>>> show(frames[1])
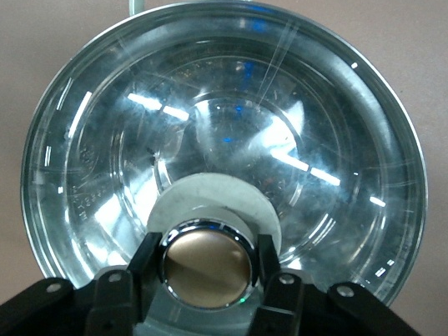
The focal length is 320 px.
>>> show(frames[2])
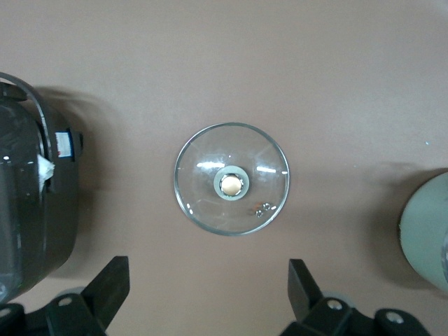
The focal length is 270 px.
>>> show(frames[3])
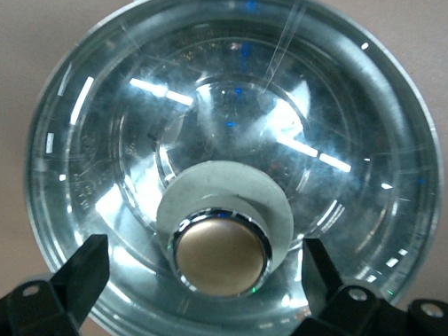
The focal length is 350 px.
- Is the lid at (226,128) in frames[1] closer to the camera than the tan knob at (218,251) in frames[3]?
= no
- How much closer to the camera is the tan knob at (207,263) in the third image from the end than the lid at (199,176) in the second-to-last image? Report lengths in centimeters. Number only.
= 43.7
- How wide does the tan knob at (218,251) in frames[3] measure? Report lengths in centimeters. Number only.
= 3.7
